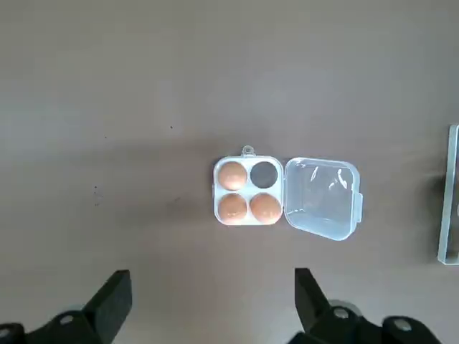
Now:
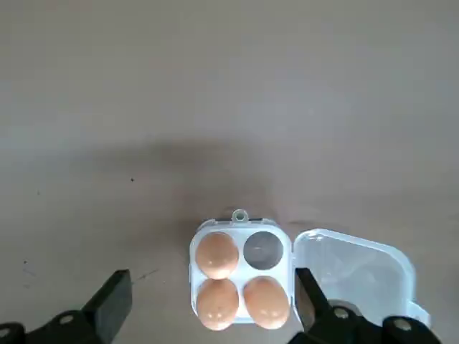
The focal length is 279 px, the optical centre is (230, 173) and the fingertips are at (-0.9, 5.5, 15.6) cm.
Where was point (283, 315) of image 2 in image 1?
[278, 215]
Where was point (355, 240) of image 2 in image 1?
[325, 162]
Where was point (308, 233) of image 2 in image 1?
[295, 161]
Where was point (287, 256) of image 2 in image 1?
[280, 177]
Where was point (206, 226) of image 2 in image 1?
[225, 159]
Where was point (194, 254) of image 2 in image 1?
[217, 176]
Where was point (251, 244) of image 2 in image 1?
[255, 171]
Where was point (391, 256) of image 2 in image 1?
[347, 168]
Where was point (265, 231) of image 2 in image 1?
[265, 161]
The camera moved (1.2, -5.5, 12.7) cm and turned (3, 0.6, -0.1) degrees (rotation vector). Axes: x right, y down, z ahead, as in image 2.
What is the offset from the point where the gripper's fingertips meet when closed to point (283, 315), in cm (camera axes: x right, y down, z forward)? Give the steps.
Match in image 1: (278, 215)
Lens distortion: small
Without the rotation = (278, 215) rotated by (-3, -0.6, 0.1) degrees = (275, 230)
Disparity in y = 230 − 315 = -85 px
Pixels from centre = 230 − 173 = 57 px
Depth = (focal length × move down − pixels from centre × move ahead) / disparity = (279 × (-5.5) − 57 × 12.7) / (-85) = (-1534.5 − 723.9) / (-85) = -2258.4 / (-85) = 26.6 cm
Right of the camera ≈ 5.1 cm
Down from the camera ≈ 13.8 cm
Offset = (right, down, depth) − fingertips = (5.1, 13.8, 26.6) − (-0.9, 5.5, 15.6) = (6.0, 8.3, 11.0) cm
Would the fingertips close on that exact spot? no
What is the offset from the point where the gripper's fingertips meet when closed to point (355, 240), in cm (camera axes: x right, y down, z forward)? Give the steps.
Match in image 1: (325, 162)
Lens distortion: small
Without the rotation = (325, 162) rotated by (-3, -0.6, 0.1) degrees = (322, 177)
Disparity in y = 177 − 240 = -63 px
Pixels from centre = 177 − 173 = 4 px
Depth = (focal length × move down − pixels from centre × move ahead) / disparity = (279 × (-5.5) − 4 × 12.7) / (-63) = (-1534.5 − 50.8) / (-63) = -1585.3 / (-63) = 25.2 cm
Right of the camera = (x − centre x) × depth / focal length = (355 − 230) × 25.2 / 279 = 11.3 cm
Down from the camera = (y − centre y) × depth / focal length = (240 − 173) × 25.2 / 279 = 6.1 cm
Offset = (right, down, depth) − fingertips = (11.3, 6.1, 25.2) − (-0.9, 5.5, 15.6) = (12.2, 0.6, 9.6) cm
Would the fingertips close on that exact spot? no
